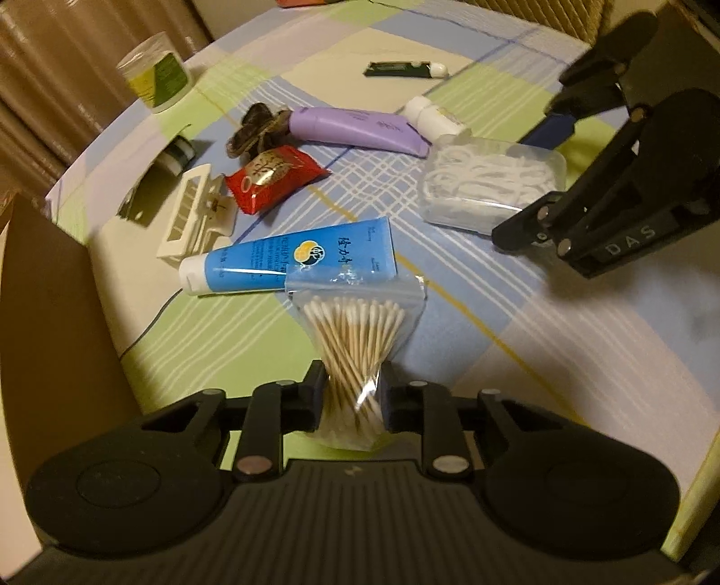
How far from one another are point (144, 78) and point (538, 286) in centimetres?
50.8

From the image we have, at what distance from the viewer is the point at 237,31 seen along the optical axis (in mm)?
460

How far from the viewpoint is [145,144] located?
1.156 feet

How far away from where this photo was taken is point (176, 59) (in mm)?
344

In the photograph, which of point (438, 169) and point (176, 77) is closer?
point (438, 169)

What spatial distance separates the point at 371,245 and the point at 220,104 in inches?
11.47

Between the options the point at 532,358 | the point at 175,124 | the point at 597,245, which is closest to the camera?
the point at 597,245

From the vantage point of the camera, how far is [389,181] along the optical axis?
0.228m

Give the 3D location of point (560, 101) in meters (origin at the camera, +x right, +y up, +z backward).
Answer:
(0.114, 0.102, -0.138)

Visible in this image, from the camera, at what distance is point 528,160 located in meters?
0.165

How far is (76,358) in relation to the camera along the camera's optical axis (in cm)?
16.9

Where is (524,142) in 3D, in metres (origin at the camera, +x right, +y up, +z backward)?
(0.104, 0.088, -0.172)

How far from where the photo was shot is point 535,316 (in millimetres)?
167

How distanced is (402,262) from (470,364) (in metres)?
0.073

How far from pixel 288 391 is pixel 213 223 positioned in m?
0.180

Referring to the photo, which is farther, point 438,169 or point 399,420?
point 438,169

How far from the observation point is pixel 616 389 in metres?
0.137

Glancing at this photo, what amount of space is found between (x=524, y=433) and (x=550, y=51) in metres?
0.405

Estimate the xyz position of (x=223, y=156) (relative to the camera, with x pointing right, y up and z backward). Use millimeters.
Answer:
(-124, 126, -289)

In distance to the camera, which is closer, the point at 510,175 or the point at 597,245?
the point at 597,245

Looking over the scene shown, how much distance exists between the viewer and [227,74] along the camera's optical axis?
375mm

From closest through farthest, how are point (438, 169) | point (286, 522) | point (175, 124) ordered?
1. point (286, 522)
2. point (438, 169)
3. point (175, 124)

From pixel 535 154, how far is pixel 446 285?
96 millimetres
